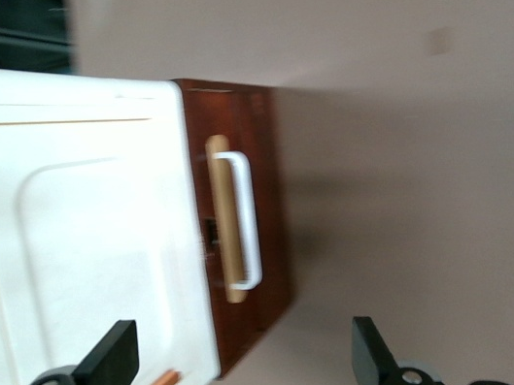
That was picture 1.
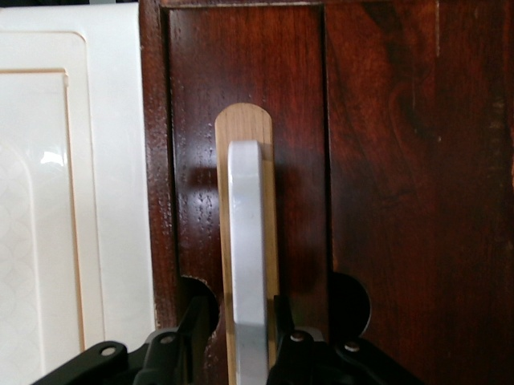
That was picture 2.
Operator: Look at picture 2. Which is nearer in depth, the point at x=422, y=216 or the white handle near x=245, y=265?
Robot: The white handle near x=245, y=265
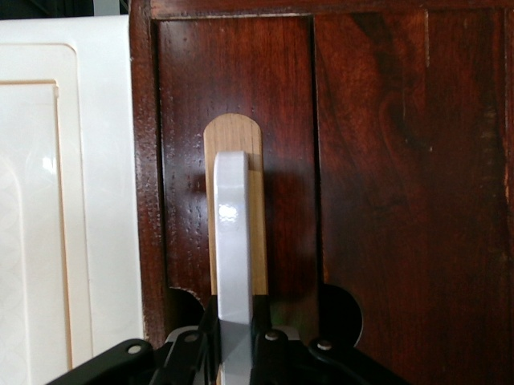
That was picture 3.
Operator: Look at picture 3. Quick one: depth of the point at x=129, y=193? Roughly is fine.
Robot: 0.16 m
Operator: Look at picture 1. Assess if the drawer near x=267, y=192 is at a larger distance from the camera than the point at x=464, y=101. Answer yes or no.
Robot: Yes
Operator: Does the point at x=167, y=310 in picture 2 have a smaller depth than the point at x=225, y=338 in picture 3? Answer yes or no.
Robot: No
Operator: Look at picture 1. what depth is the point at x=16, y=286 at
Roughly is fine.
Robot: 0.26 m
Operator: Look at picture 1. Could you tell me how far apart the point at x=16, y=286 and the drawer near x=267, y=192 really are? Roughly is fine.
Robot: 0.34 m
